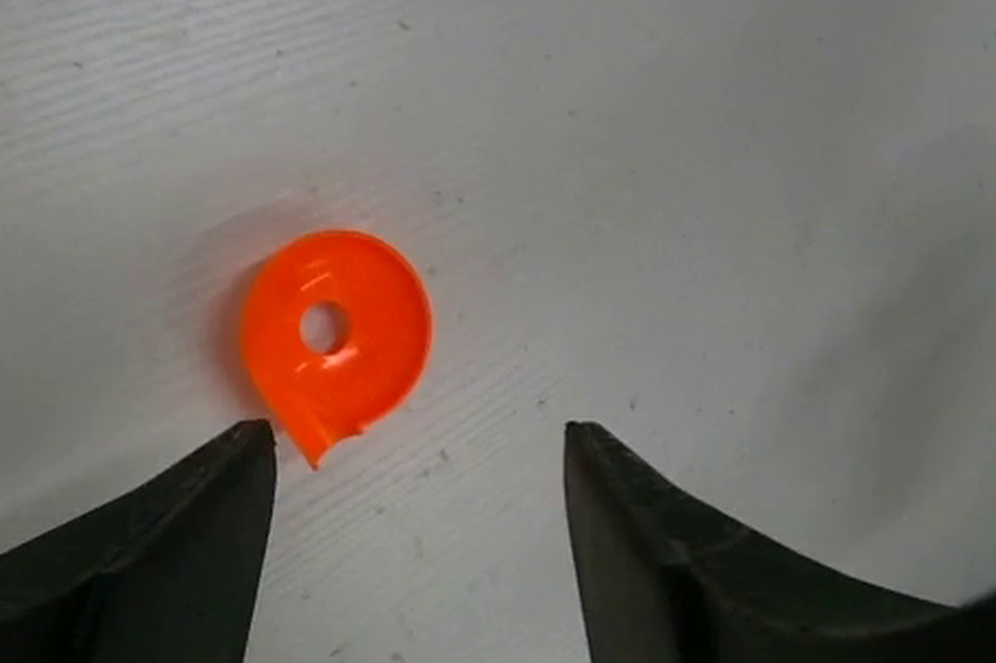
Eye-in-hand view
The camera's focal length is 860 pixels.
1. Tell me how wide the orange round lego at (325,389) is. Measure in mm.
47 mm
2. What's the camera's distance to the orange round lego at (325,389) in mm?
205 mm
